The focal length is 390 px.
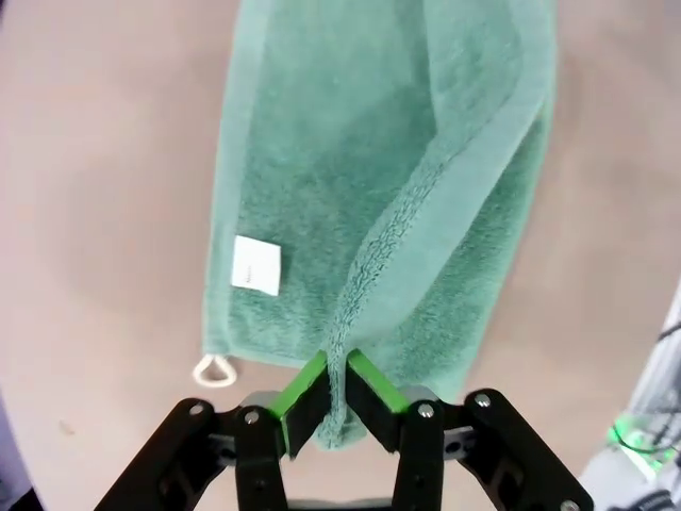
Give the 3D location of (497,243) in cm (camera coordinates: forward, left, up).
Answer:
(21.9, -9.5, 1.1)

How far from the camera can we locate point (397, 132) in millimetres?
206

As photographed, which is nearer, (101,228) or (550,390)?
(101,228)

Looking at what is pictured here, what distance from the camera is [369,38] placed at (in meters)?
0.19

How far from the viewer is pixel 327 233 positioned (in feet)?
0.74

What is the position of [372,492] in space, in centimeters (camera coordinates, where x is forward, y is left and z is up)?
(28.4, -2.8, -19.3)

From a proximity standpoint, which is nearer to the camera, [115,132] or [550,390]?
[115,132]

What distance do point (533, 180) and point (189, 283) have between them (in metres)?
0.22

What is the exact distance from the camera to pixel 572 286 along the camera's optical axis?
0.753 feet

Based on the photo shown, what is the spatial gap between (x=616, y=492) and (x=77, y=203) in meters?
0.68

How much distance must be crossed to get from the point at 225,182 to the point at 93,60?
135 millimetres

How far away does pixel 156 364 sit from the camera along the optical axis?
25.6cm

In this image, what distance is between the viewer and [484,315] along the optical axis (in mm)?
233

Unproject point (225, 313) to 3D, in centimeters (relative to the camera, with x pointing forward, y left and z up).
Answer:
(24.2, 7.4, -3.3)

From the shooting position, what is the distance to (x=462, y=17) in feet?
0.58

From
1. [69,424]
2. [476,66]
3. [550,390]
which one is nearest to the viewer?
[476,66]

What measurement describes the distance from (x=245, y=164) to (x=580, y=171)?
20.8 cm

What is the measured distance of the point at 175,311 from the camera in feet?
0.80

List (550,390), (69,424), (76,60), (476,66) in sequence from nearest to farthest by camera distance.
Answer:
(476,66)
(76,60)
(550,390)
(69,424)

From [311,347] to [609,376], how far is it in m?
0.24

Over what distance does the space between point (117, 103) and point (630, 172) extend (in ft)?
1.13

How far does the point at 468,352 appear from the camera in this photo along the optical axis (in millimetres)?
240

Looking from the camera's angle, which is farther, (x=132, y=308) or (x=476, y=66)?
(x=132, y=308)
